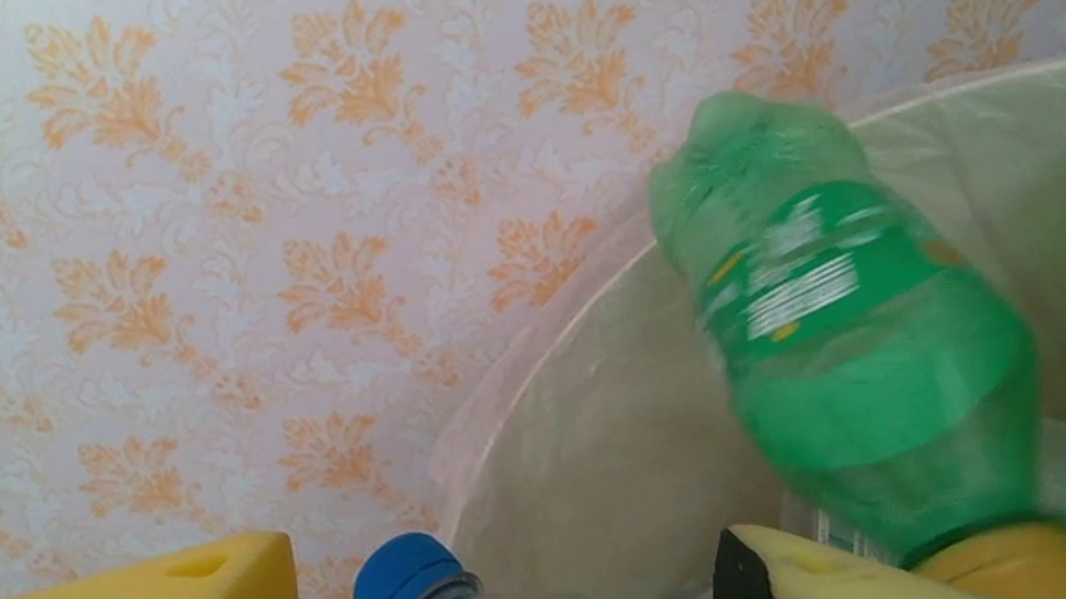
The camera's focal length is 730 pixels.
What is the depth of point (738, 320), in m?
0.172
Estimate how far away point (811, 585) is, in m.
0.073
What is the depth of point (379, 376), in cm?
35.1
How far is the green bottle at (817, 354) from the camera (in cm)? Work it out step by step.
Physical size ~ 5.8 cm
Opposite edges: (744, 422), (943, 239)
Size in pixels = sqrt((943 - 744)**2 + (422 - 239)**2) = 270 px
Depth = focal length * physical size / size in pixels = 730 * 5.8 / 270 = 15.7 cm
